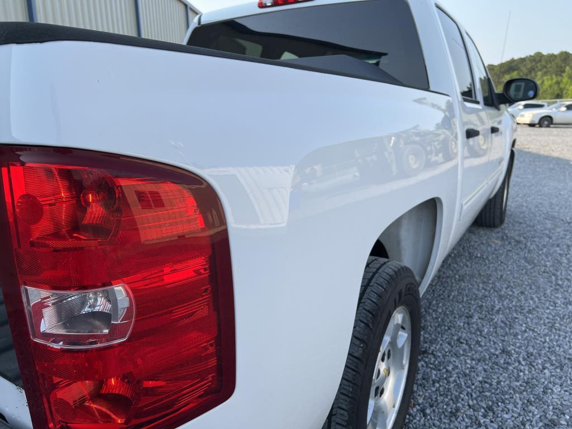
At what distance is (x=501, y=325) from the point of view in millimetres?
2789

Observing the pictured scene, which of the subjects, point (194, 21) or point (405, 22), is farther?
point (194, 21)

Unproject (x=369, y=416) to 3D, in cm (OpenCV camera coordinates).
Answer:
(32, 77, 159)

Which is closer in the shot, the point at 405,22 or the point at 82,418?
the point at 82,418

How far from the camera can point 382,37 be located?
223 cm

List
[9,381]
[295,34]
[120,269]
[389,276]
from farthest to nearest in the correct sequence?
1. [295,34]
2. [389,276]
3. [9,381]
4. [120,269]

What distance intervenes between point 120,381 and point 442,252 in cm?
188

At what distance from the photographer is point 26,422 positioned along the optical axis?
85cm

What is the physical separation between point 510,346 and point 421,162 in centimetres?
160

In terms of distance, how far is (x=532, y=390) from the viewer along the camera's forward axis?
2.18 m

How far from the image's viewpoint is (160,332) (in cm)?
78

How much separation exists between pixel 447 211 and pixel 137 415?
5.79 ft

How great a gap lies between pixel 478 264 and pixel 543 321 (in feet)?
3.36

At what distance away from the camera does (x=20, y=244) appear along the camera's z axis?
703 mm

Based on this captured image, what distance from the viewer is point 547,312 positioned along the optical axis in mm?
2988

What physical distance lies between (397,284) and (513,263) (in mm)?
2886

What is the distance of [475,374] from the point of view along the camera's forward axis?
7.56 feet

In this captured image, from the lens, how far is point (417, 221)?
2.11 m

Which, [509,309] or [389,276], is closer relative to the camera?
[389,276]

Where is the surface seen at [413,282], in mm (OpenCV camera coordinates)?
(524, 280, 1719)

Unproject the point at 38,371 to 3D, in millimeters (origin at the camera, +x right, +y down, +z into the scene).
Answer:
(-449, 284, 755)

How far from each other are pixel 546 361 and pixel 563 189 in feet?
19.6

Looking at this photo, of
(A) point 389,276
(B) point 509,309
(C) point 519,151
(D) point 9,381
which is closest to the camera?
(D) point 9,381
